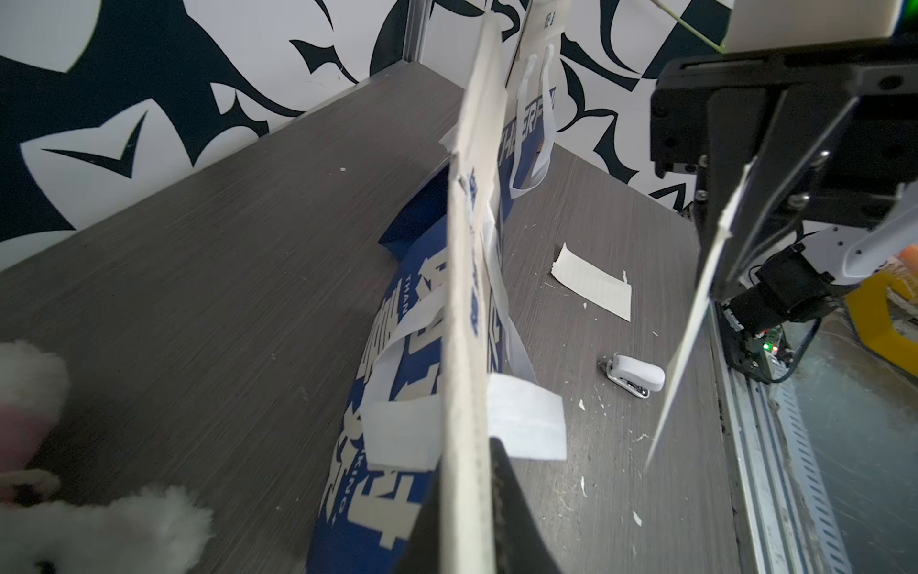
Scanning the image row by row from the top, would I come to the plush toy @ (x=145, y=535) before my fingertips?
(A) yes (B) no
B

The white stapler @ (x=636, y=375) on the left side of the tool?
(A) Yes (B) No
B

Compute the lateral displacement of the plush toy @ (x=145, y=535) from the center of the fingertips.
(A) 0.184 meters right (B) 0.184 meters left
B

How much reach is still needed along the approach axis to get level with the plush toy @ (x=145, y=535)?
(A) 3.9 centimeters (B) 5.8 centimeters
A

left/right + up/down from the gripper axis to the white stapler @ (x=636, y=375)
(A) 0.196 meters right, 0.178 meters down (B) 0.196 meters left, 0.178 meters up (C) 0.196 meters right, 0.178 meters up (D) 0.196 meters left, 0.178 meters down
A

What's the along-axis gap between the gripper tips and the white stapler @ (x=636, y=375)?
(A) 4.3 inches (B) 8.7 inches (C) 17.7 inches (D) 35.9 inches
B

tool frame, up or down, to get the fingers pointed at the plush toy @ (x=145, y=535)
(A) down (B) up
A

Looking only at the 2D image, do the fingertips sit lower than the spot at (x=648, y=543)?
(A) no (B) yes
A

